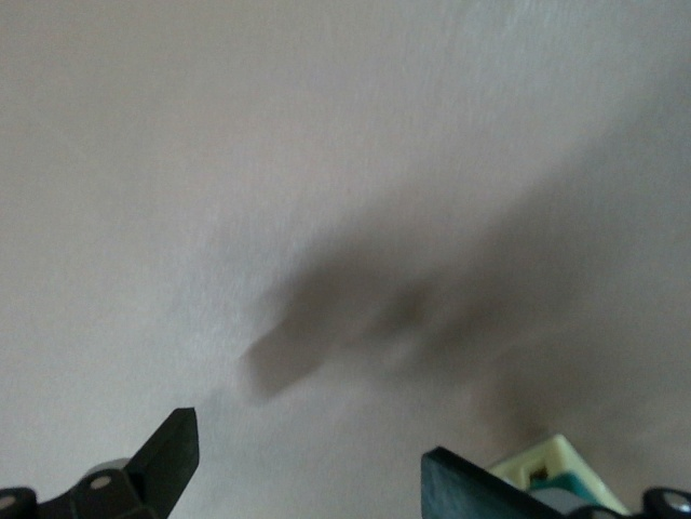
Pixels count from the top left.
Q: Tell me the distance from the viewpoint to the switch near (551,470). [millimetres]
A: 128 mm
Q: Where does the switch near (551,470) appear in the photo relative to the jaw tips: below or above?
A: below
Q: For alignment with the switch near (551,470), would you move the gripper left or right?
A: right
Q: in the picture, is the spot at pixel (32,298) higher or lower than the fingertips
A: higher
